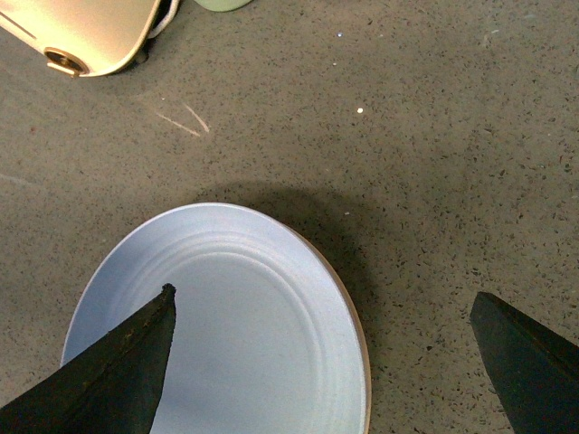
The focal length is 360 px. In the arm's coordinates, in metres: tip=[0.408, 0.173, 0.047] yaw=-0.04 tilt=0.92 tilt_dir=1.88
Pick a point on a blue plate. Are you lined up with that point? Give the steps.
Blue plate: at (234, 325)
Spot straight below the gripper: (392, 324)
Error right in the picture: about -0.102 m
Error up in the picture: about -0.001 m
Picture right, in the arm's axes = (cos(yaw), sin(yaw)) = (cos(-0.04), sin(-0.04)) = (0.999, -0.040)
Picture up, in the arm's axes = (-sin(yaw), cos(yaw)) = (0.040, 0.999)
Move = error right * picture right + error up * picture up = -0.102 * (0.999, -0.040) + (-0.001) * (0.040, 0.999) = (-0.102, 0.003) m
Goal = tip + move = (0.408, 0.173) + (-0.102, 0.003) = (0.306, 0.176) m
Distance to move = sqrt((-0.102)^2 + 0.003^2) = 0.102 m
Lined up (within 0.02 m)? 0.102 >= 0.02, so no
